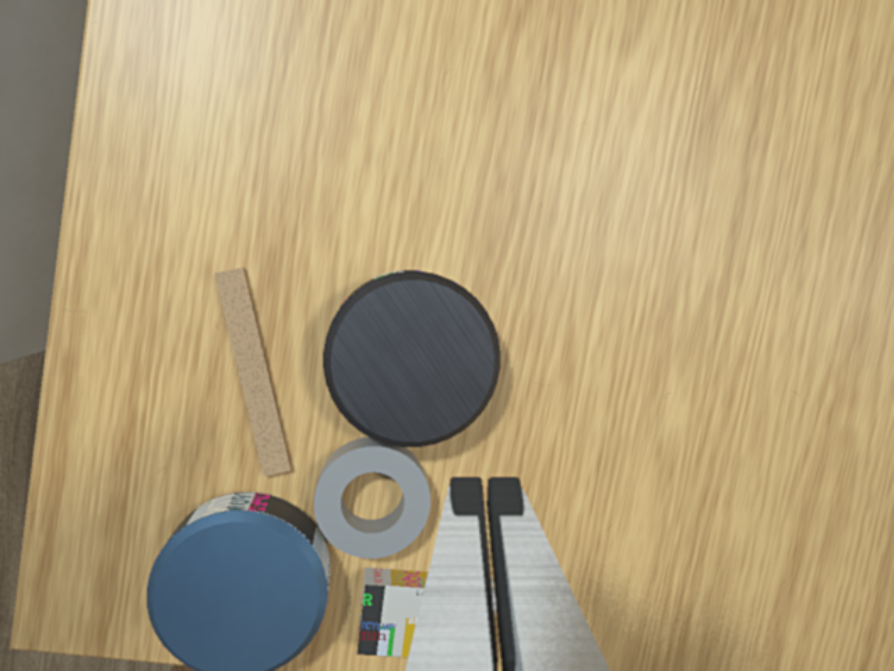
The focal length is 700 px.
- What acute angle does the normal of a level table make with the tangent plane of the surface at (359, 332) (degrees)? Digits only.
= 90
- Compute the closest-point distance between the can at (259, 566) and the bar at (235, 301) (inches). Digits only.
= 0.4
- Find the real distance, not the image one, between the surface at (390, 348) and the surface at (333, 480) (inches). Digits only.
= 3.0
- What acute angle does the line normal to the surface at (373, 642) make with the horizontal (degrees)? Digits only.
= 90
